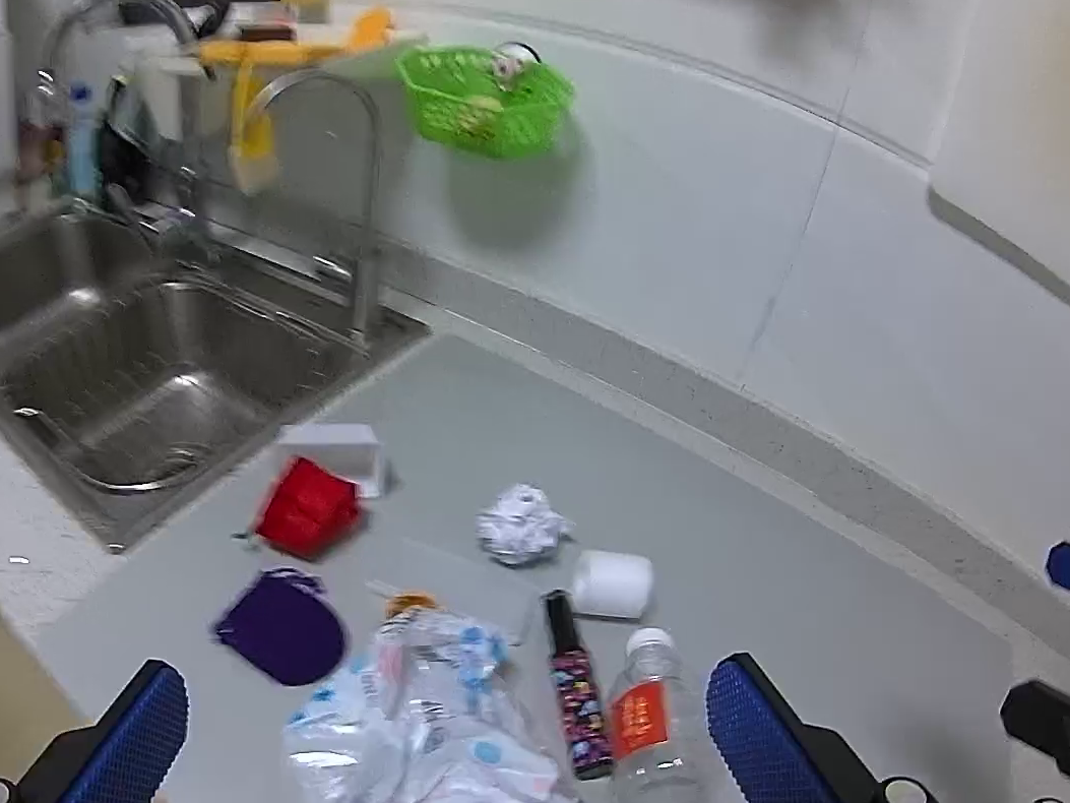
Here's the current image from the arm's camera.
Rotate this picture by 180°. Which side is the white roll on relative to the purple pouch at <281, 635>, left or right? left
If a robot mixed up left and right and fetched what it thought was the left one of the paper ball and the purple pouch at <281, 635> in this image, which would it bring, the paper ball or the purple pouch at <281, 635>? the paper ball
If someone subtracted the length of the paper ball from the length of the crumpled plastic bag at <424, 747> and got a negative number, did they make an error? yes
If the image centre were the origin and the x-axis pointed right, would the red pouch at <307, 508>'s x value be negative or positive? negative
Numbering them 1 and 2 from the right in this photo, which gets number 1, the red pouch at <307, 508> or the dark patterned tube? the dark patterned tube
